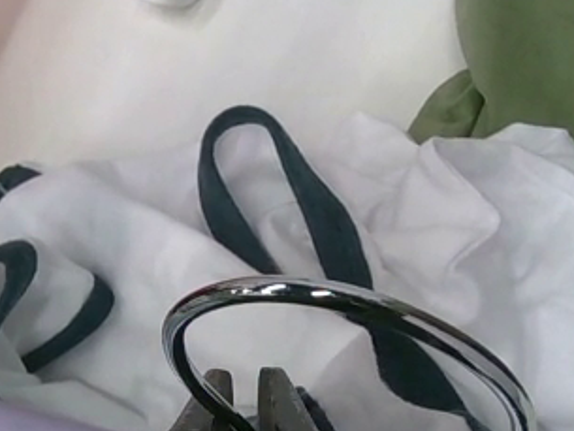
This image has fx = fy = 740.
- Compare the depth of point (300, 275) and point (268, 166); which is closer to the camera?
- Point (300, 275)
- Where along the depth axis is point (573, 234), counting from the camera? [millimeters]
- 254 millimetres
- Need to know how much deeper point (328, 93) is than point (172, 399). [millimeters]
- 85 millimetres
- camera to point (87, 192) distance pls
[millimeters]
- 307 millimetres
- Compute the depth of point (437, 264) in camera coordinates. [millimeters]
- 249 millimetres
